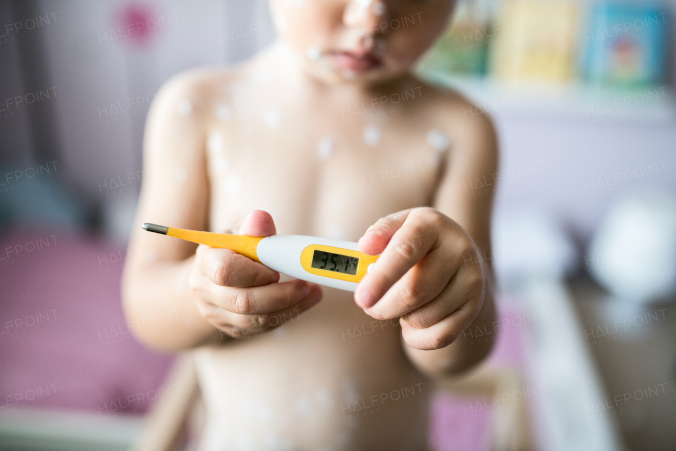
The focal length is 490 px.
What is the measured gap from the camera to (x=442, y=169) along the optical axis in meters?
0.43

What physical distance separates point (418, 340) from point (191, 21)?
1.43 metres

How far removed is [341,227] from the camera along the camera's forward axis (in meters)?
0.41

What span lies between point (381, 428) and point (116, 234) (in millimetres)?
1360

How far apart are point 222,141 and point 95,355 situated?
2.73 feet

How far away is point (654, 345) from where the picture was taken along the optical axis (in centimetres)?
115

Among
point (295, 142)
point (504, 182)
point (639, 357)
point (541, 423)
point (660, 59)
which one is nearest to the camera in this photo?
point (295, 142)

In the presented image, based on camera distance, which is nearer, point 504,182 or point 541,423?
point 541,423

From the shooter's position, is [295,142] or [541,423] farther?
[541,423]

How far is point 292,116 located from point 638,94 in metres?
1.31

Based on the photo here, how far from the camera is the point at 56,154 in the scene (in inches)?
63.1

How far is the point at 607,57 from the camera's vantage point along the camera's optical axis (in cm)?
134

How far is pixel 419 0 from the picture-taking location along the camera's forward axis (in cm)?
36

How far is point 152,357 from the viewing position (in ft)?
3.57

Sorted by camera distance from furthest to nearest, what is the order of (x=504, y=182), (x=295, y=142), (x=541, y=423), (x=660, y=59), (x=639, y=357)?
1. (x=504, y=182)
2. (x=660, y=59)
3. (x=639, y=357)
4. (x=541, y=423)
5. (x=295, y=142)

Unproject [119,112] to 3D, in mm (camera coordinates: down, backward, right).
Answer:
(-359, -1542, -693)

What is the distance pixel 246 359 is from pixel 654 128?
4.83 feet

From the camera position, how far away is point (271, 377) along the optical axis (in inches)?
16.9

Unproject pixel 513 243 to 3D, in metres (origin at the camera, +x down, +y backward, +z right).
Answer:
(0.05, -1.34, 0.48)

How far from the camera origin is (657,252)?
1.23m

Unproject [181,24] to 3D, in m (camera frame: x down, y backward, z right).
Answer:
(-0.61, -1.47, -0.47)

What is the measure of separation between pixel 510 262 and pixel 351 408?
3.34 ft
